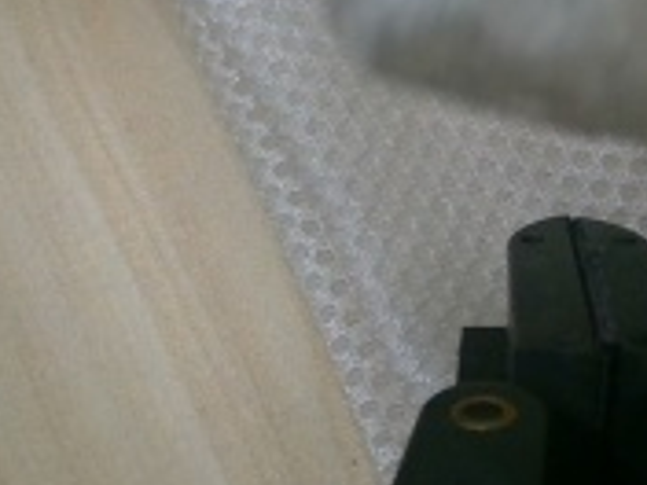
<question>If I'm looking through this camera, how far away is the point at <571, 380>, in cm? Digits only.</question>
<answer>6.4</answer>
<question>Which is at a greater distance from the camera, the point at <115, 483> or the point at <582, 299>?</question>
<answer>point at <115, 483></answer>
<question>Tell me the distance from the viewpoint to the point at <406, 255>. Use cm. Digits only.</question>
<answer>11.1</answer>
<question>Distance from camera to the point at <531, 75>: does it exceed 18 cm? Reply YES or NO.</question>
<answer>NO.</answer>
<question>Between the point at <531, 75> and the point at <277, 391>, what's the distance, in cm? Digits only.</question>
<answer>6.1</answer>
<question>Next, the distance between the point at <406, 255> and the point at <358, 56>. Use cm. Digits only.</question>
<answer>3.7</answer>
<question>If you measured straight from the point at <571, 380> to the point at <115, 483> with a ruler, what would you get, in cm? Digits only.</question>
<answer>8.2</answer>
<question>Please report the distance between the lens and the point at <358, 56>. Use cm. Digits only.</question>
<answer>13.0</answer>
